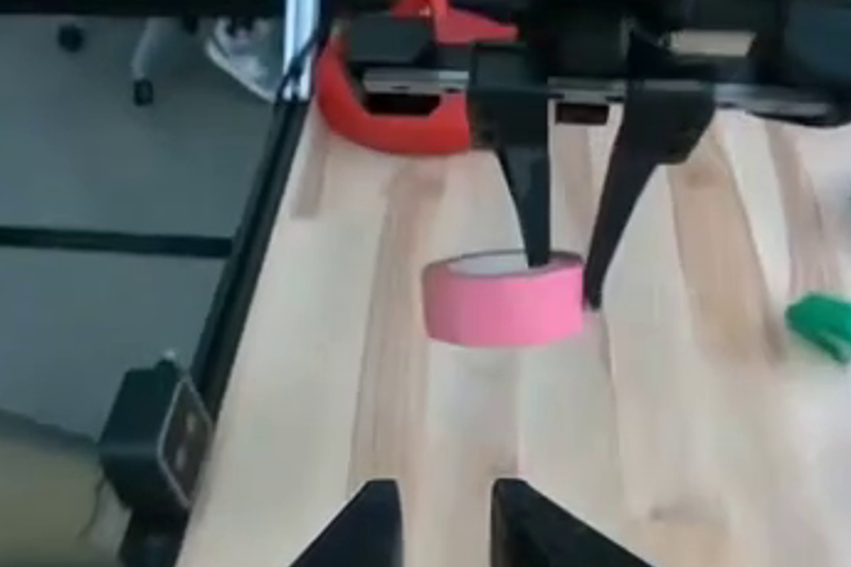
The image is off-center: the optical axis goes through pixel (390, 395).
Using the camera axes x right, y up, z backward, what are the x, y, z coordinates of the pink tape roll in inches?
(1.5, 1.2, -10.8)

